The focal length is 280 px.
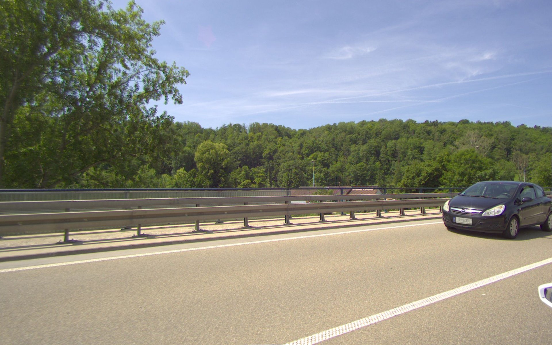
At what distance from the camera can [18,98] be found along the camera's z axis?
16.3 metres

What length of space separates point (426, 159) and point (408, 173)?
18.1ft

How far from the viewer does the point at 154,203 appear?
7.54 metres

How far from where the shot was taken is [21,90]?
52.6ft

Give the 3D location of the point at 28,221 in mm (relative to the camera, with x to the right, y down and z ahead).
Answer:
(-4593, 824, 5214)

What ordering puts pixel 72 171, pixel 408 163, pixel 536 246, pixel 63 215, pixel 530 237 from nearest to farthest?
pixel 63 215, pixel 536 246, pixel 530 237, pixel 72 171, pixel 408 163

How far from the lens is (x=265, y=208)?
25.5ft

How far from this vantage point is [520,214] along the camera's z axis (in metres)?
7.77

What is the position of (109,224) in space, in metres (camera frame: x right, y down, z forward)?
(-4.16, 1.18, 6.98)

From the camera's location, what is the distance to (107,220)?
231 inches

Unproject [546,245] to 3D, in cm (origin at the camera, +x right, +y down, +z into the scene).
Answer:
(599, 152, 630)

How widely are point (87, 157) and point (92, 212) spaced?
13.0m

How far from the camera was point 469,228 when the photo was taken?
26.4 ft

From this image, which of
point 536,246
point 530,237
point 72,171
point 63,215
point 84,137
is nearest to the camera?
point 63,215

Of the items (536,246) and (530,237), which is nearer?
(536,246)

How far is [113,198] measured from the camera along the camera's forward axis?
20.3 ft

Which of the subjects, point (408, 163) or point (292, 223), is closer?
point (292, 223)

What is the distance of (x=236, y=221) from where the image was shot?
8033 mm

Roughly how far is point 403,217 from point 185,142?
16.4 metres

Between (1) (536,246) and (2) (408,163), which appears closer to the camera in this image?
(1) (536,246)

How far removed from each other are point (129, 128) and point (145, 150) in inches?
106

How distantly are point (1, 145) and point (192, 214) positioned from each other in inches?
660

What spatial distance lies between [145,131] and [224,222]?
1366cm
